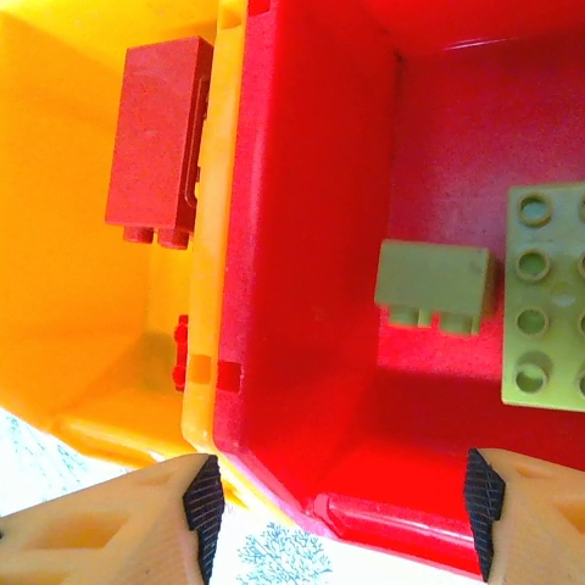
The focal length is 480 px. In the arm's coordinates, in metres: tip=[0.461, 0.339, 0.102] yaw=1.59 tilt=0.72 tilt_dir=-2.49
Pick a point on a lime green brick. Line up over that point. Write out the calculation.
Lime green brick: at (568, 230)
Going straight down, the gripper lands at: (446, 418)
Gap right in the image ≈ 0.043 m
Gap up in the image ≈ 0.055 m
Image right, in the arm's axes = (cos(yaw), sin(yaw)) = (cos(1.59), sin(1.59)) = (-0.019, 1.000)
Image up, in the arm's axes = (-sin(yaw), cos(yaw)) = (-1.000, -0.019)
Move = gap right · image right + gap up · image up = 0.043 · (-0.019, 1.000) + 0.055 · (-1.000, -0.019) = (-0.056, 0.042) m
Target = tip + move = (0.461, 0.339) + (-0.056, 0.042) = (0.405, 0.381) m
Length of the move = √((-0.056)² + 0.042²) = 0.070 m
Lined up to begin with (within 0.02 m)? 0.070 ≥ 0.02, so no
